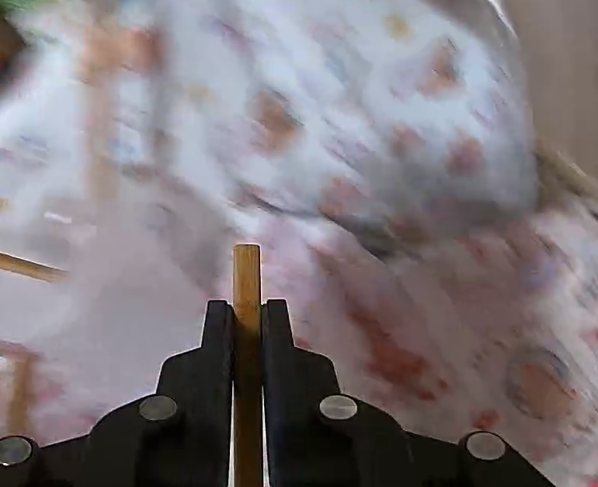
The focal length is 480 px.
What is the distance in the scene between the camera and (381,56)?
0.245m

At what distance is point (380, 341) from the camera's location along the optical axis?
0.701ft

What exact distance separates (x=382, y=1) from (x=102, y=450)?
0.232 meters

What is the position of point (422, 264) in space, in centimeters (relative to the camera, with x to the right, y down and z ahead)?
(5.7, 1.0, 21.7)

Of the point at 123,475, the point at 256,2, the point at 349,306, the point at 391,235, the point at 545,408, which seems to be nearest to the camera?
the point at 123,475

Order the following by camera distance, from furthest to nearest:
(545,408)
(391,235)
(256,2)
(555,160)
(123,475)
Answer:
(391,235) → (555,160) → (256,2) → (545,408) → (123,475)

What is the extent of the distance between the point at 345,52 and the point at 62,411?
10.57 inches

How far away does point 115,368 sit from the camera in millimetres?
212

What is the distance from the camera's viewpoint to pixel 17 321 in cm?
17.0

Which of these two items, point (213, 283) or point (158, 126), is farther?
point (213, 283)

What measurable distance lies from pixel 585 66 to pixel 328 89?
12.7 centimetres

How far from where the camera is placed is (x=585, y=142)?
0.683ft

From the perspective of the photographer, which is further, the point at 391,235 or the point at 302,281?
the point at 391,235

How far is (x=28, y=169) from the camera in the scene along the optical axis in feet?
0.717

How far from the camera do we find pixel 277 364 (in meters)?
0.096

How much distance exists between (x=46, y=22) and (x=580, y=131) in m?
0.276

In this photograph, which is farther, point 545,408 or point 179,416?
point 545,408

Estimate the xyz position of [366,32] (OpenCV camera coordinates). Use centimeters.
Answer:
(3.7, -10.9, 23.1)

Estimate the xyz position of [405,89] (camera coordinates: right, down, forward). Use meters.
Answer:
(0.064, -0.089, 0.266)

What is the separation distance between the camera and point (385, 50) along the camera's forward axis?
0.243 meters

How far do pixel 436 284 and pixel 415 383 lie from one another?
4.6cm

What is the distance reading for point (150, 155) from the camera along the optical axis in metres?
0.238

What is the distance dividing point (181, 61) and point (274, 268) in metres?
0.121
